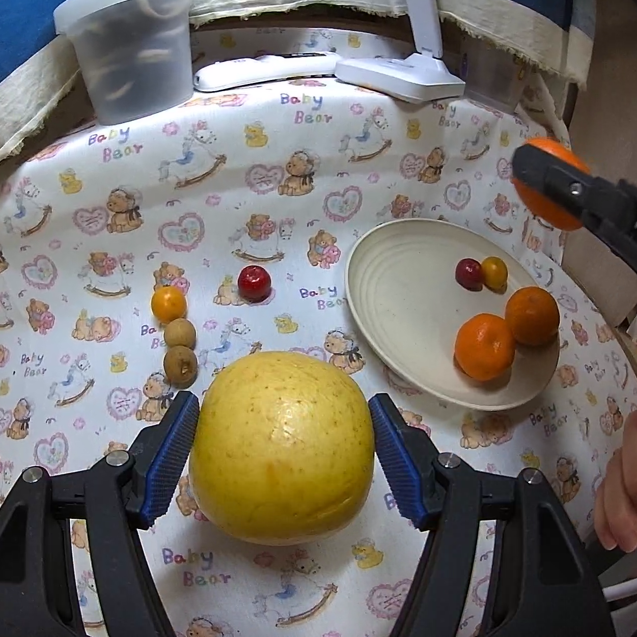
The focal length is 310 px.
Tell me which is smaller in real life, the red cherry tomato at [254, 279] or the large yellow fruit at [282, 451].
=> The red cherry tomato.
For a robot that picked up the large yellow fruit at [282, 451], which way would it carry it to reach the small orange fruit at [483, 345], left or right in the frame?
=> Right.
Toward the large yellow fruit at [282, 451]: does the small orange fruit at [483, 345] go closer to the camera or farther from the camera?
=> Closer.
